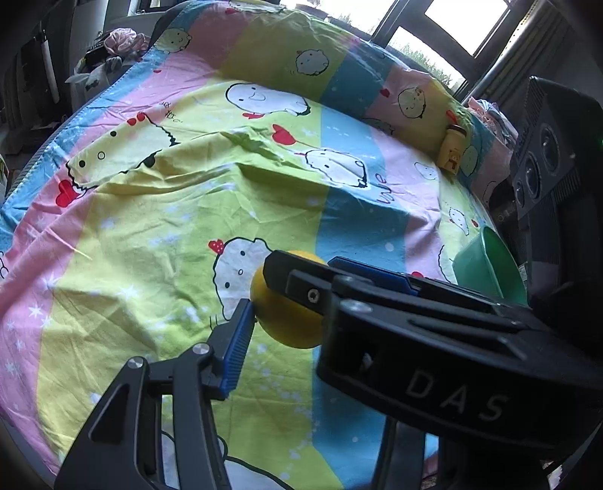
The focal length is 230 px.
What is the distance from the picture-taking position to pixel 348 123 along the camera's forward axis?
0.422m

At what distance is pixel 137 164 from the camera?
17.8 cm

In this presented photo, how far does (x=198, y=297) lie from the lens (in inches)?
5.19

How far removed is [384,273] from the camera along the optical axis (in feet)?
0.375

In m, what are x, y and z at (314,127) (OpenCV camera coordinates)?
(0.020, -0.205, 0.359)

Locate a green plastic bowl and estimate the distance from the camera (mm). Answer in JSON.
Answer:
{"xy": [486, 264], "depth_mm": 199}

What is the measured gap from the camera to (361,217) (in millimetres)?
251

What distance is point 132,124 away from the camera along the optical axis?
0.198 metres

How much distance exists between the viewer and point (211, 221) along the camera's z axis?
167 mm

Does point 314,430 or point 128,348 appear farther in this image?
point 314,430

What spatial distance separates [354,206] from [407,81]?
468 mm

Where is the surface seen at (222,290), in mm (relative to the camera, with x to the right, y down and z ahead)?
(-55, 30, 153)

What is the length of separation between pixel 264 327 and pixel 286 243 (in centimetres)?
11.1

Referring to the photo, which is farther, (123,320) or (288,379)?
(288,379)

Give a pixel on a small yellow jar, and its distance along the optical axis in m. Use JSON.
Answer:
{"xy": [452, 151], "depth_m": 0.475}

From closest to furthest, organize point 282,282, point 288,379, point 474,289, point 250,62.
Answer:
point 282,282
point 288,379
point 474,289
point 250,62

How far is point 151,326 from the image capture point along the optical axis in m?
0.114

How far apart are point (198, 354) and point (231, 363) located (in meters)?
0.013

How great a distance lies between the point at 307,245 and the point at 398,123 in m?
0.479
